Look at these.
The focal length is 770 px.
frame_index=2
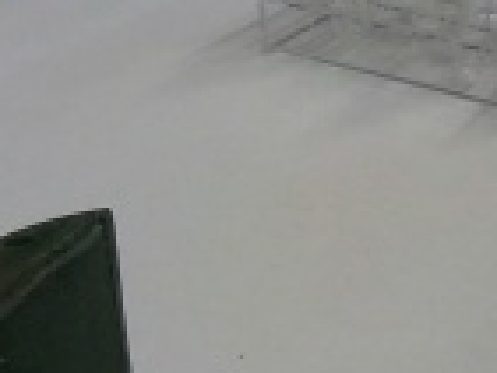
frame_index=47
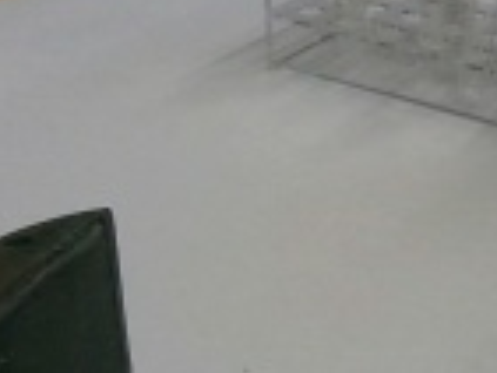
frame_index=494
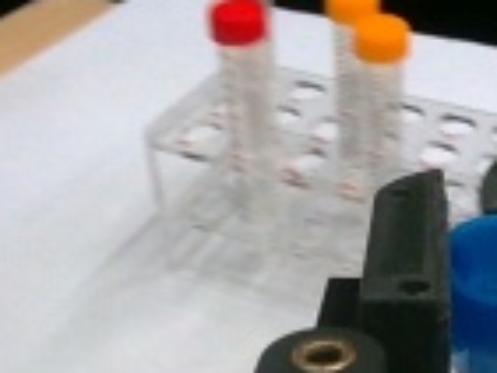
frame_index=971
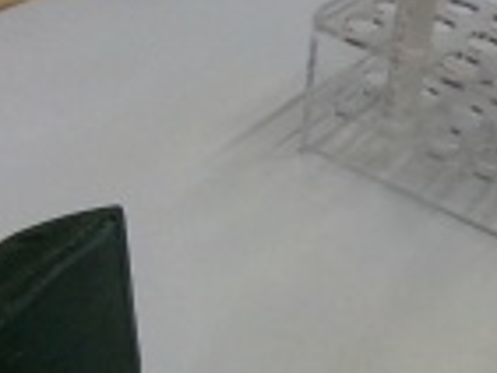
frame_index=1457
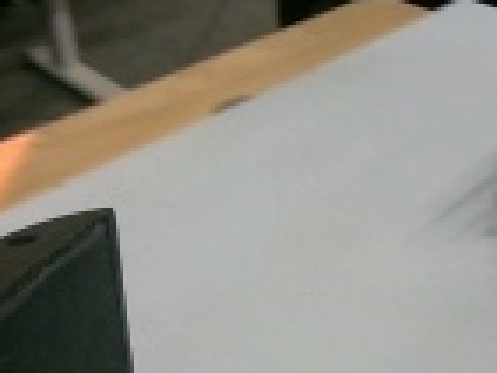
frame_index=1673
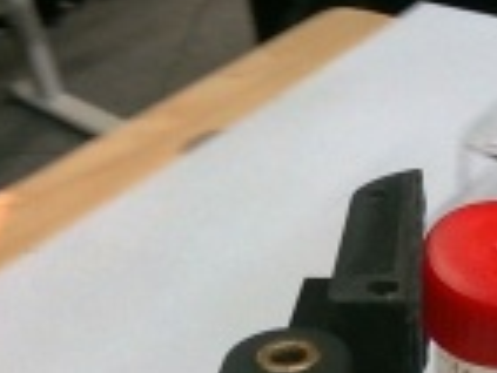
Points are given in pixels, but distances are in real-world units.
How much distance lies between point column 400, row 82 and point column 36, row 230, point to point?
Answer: 26.2 cm
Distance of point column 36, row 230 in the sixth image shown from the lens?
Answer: 50.7 cm
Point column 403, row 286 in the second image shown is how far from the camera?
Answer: 25.9 cm
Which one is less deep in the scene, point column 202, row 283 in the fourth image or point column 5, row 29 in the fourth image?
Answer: point column 202, row 283 in the fourth image
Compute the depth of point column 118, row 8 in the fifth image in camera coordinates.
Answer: 232.4 cm
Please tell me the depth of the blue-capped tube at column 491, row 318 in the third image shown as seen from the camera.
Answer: 8.6 cm
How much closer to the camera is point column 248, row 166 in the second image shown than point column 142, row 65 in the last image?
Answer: 178.7 cm
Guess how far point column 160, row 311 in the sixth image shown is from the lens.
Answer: 39.7 cm
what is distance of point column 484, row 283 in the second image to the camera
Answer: 25.7 cm
